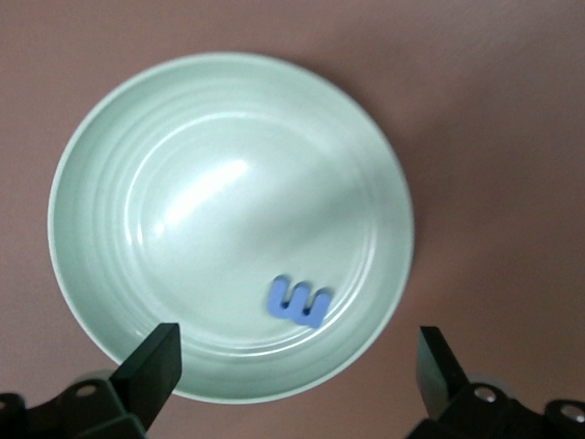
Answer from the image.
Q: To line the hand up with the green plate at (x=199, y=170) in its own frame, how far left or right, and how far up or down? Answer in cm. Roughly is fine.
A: Left: 6 centimeters, up: 7 centimeters
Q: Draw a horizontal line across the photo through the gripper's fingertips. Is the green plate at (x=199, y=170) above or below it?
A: Above
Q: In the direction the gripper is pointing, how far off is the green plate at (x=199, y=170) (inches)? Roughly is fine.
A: Roughly 3 inches
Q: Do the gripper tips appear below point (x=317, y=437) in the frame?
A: No
